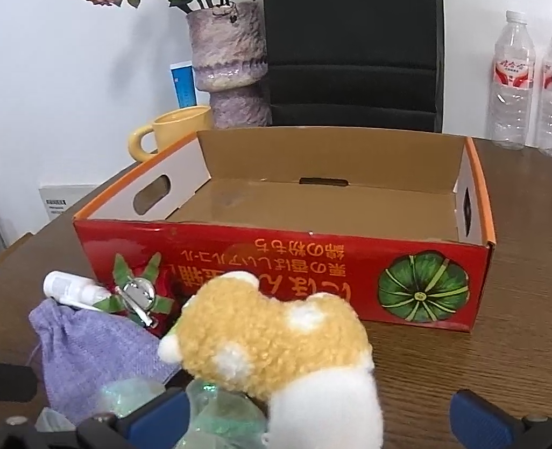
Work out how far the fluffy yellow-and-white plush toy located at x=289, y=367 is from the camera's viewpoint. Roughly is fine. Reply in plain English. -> The fluffy yellow-and-white plush toy located at x=289, y=367 sits about 18cm away.
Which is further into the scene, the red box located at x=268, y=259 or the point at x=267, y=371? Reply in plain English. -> The red box located at x=268, y=259 is more distant.
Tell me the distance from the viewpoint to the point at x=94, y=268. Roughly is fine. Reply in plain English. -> The camera is 34cm from the point at x=94, y=268.
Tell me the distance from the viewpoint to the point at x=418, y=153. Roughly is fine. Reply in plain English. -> Somewhere near 42cm.
